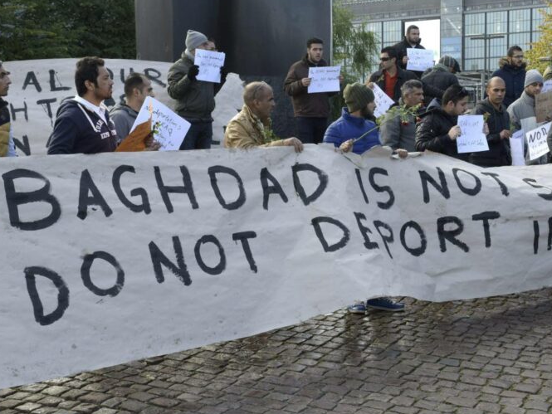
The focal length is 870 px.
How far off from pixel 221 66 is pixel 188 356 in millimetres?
4050

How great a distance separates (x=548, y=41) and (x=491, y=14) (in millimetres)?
30803

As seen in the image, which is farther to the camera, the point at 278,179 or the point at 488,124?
the point at 488,124

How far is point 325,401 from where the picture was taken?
4718mm

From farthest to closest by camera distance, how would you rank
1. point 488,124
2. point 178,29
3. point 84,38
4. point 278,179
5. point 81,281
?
1. point 84,38
2. point 178,29
3. point 488,124
4. point 278,179
5. point 81,281

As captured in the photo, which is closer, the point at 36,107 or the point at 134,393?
the point at 134,393

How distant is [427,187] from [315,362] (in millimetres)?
1663

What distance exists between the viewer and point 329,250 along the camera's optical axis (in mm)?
5515

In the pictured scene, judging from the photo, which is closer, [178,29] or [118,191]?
[118,191]

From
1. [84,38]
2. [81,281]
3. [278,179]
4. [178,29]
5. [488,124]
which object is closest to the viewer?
[81,281]

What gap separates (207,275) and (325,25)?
24.4 feet

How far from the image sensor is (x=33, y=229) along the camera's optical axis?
4559 millimetres

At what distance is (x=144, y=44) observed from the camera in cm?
1173

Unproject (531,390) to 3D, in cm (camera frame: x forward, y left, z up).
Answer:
(487, -142, -102)

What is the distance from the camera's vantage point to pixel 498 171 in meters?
6.86

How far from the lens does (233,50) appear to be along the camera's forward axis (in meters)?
11.8

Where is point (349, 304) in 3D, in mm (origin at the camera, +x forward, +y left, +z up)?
(5392, -455, -598)

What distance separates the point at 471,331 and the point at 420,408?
1643 millimetres

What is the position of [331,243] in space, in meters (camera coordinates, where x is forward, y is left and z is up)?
(5.55, -0.35, -0.23)

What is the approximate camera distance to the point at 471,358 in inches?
215

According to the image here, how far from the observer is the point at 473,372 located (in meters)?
5.20

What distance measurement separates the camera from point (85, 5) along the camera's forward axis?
30544mm

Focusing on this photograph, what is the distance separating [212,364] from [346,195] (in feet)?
4.67
